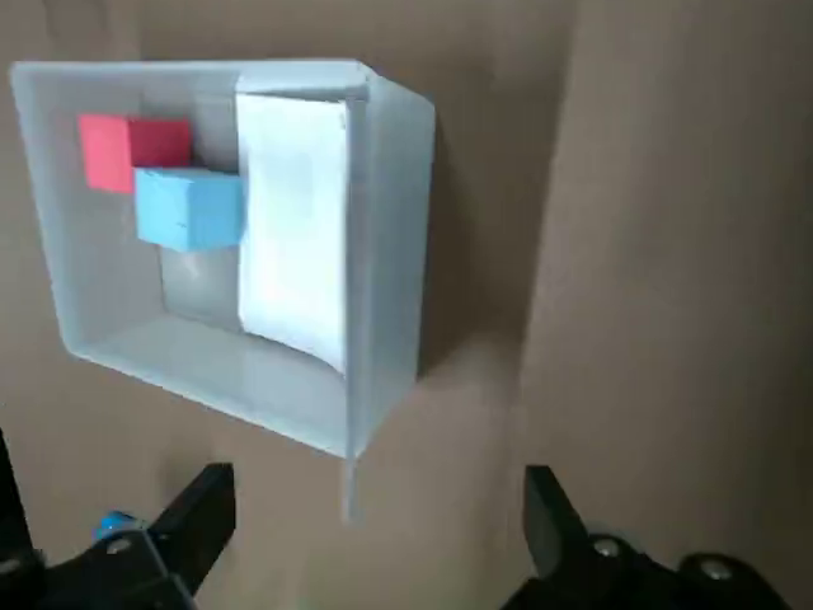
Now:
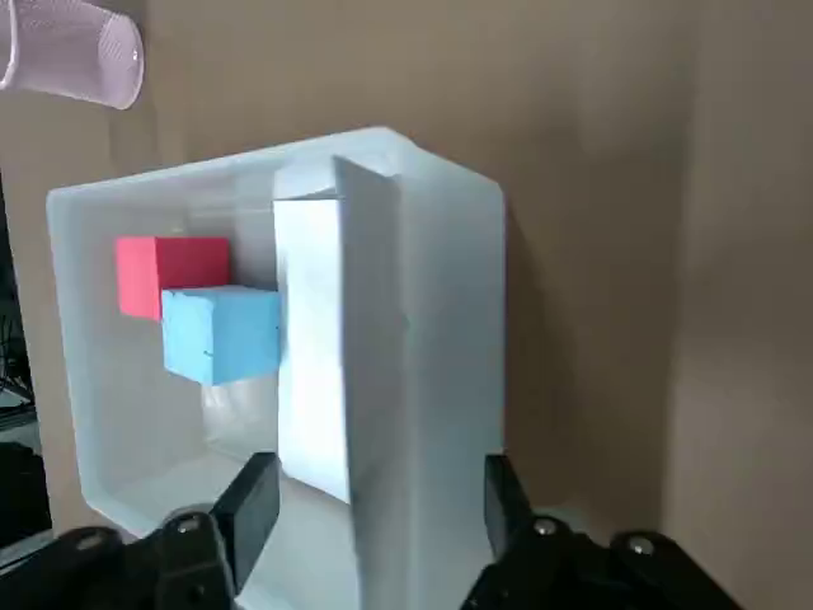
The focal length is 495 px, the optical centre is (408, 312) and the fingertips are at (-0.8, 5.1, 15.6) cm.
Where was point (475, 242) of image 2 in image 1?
[412, 147]
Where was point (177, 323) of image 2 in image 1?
[151, 198]
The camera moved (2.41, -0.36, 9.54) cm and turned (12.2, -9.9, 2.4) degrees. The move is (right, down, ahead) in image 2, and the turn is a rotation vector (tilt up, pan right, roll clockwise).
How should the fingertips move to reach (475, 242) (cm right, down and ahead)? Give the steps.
Same point in image 1: (412, 147)
Lens distortion: small
With the camera's turn undone = (412, 147) rotated by (-12.2, 9.9, -2.4) degrees = (492, 255)
Disparity in x = 492 − 475 = 17 px
Pixels from centre = 492 − 408 = 84 px
Depth = (focal length × move right − pixels from centre × move ahead) / disparity = (495 × 2.41 − 84 × 9.54) / 17 = (1192.95 − 801.36) / 17 = 391.59 / 17 = 23.0 cm
Right of the camera = (x − centre x) × depth / focal length = (475 − 408) × 23.0 / 495 = 3.1 cm
Down from the camera = (y − centre y) × depth / focal length = (242 − 312) × 23.0 / 495 = -3.3 cm
Offset = (right, down, depth) − fingertips = (3.1, -3.3, 23.0) − (-0.8, 5.1, 15.6) = (3.9, -8.4, 7.4) cm
Between the fingers? no
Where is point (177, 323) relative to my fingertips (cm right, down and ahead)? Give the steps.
Same point in image 1: (151, 198)
Lens distortion: small
With the camera's turn undone = (151, 198) rotated by (-12.2, 9.9, -2.4) degrees = (254, 318)
Disparity in x = 254 − 177 = 77 px
Pixels from centre = 254 − 408 = -154 px
Depth = (focal length × move right − pixels from centre × move ahead) / disparity = (495 × 2.41 − (-154) × 9.54) / 77 = (1192.95 − (-1469.16)) / 77 = 2662.11 / 77 = 34.6 cm
Right of the camera ≈ -16.3 cm
Down from the camera ≈ 0.8 cm
Offset = (right, down, depth) − fingertips = (-16.3, 0.8, 34.6) − (-0.8, 5.1, 15.6) = (-15.5, -4.3, 19.0) cm
Between the fingers? no
